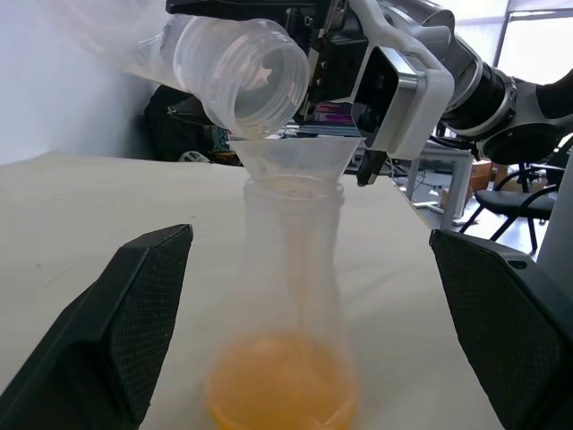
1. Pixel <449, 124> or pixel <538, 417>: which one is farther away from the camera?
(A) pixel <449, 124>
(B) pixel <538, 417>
A
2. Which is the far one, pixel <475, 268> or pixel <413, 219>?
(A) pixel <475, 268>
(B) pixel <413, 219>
B
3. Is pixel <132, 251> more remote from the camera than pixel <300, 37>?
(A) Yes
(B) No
B
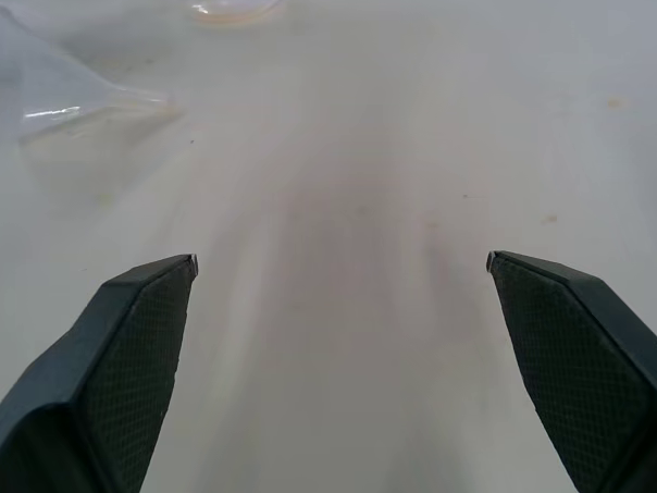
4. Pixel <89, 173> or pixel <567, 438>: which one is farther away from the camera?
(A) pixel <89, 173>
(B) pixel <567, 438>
A
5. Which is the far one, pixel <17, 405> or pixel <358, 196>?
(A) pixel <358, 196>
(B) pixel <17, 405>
A
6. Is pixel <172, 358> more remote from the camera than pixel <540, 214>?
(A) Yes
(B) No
B
